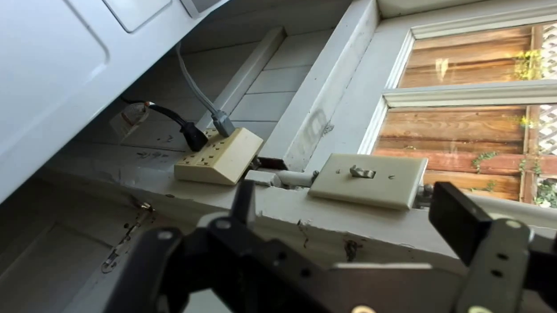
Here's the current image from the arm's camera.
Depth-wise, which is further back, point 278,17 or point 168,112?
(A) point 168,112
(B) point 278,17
(B)
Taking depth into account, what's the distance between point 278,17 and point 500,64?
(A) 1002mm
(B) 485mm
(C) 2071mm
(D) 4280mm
(B)
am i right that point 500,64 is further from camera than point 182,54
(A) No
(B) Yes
(A)
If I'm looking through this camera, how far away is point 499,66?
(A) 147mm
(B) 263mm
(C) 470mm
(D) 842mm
(C)
